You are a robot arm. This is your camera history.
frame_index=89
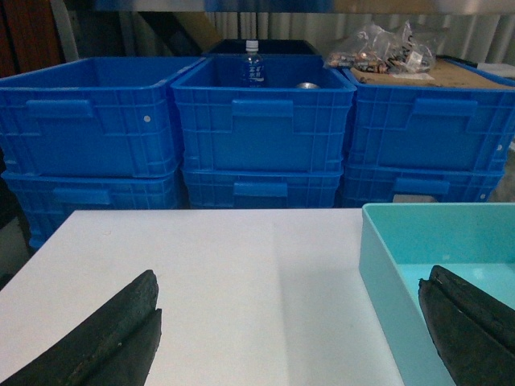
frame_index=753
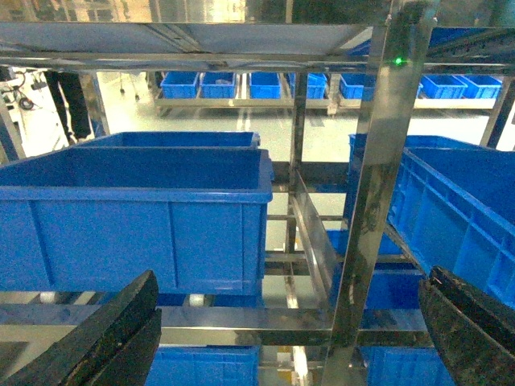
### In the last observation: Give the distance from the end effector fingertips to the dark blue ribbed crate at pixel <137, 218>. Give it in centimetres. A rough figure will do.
Roughly 40 centimeters.

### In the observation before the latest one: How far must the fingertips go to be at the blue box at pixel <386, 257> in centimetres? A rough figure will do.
Roughly 27 centimeters.

